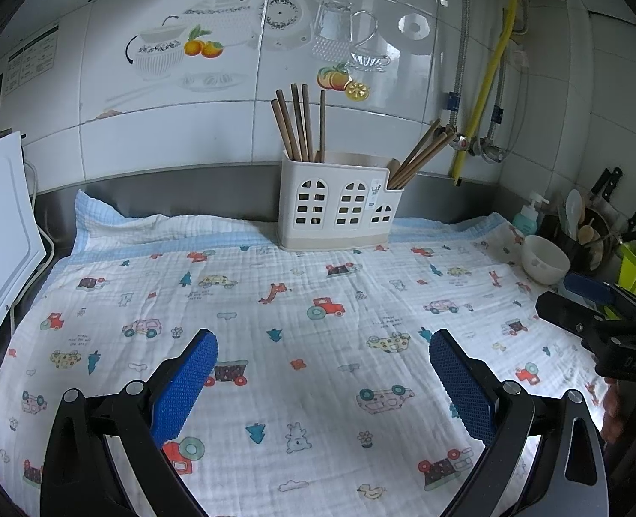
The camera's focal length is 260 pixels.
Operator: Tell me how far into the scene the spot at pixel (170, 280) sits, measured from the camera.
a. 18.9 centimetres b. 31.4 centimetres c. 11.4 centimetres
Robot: b.
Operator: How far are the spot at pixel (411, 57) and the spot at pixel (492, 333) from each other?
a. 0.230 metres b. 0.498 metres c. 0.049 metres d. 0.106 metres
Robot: b.
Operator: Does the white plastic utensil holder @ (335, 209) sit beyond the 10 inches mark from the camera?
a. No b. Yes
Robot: b.
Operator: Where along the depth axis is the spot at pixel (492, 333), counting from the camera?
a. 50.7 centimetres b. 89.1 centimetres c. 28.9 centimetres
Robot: c.
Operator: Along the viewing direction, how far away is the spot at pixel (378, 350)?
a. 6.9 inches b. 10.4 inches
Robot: b.
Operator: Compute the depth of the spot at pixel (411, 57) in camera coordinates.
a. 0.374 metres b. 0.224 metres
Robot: a.
